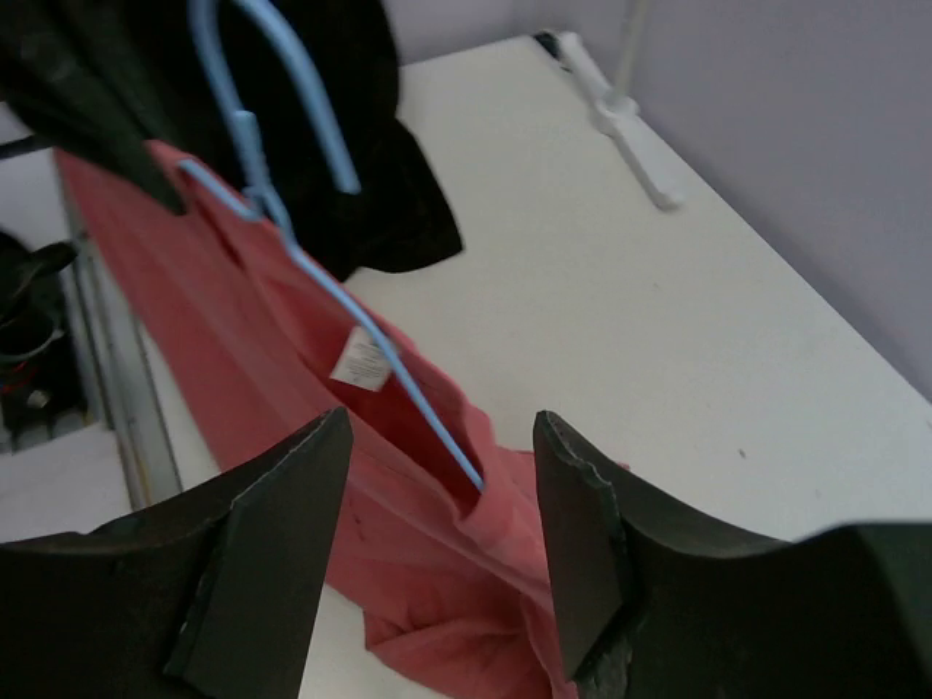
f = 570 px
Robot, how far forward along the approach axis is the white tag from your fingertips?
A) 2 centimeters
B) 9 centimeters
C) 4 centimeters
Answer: B
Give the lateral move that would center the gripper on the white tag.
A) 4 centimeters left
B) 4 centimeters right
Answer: A
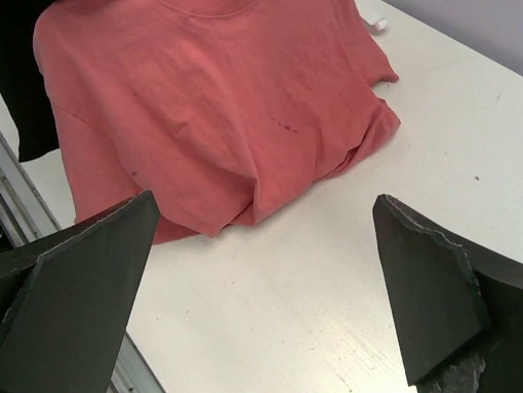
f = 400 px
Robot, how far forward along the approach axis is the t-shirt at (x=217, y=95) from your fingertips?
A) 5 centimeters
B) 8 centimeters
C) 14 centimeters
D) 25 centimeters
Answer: D
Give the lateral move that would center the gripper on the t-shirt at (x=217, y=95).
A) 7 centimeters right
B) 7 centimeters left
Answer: B
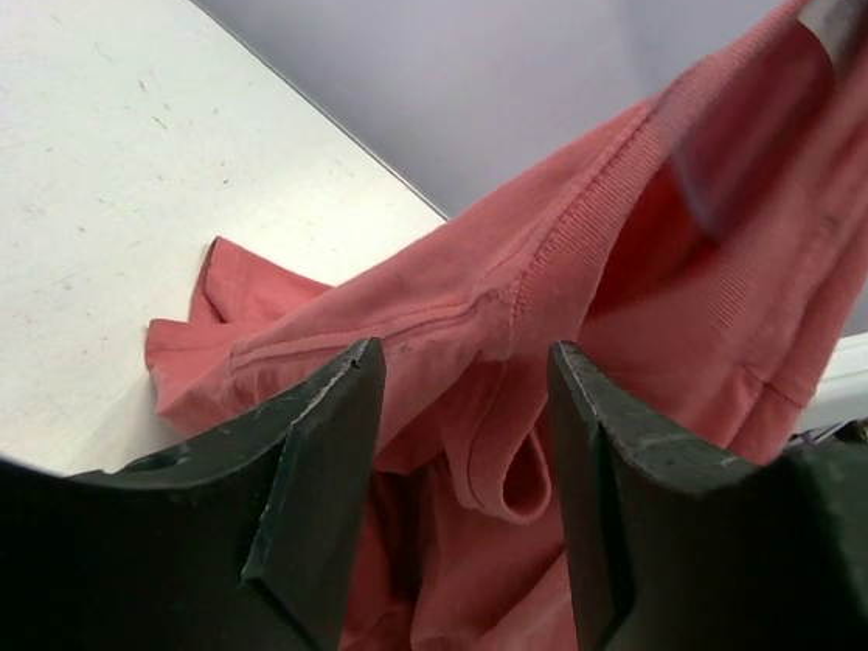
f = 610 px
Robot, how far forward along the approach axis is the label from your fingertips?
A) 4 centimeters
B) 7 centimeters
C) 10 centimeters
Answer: B
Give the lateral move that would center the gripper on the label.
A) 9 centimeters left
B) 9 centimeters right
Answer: B
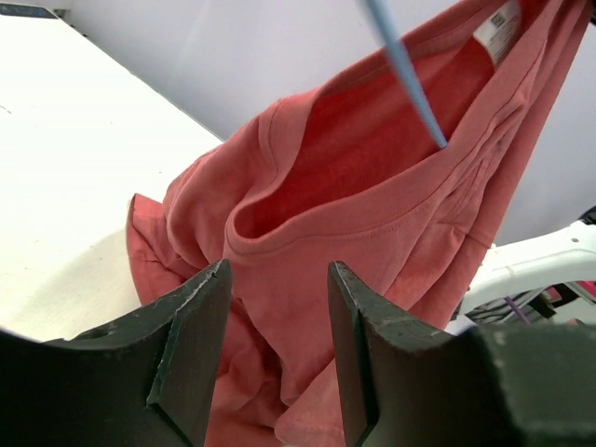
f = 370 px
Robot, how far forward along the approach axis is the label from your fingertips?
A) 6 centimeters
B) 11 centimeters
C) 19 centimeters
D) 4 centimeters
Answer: B
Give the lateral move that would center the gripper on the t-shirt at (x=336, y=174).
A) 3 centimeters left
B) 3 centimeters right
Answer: B
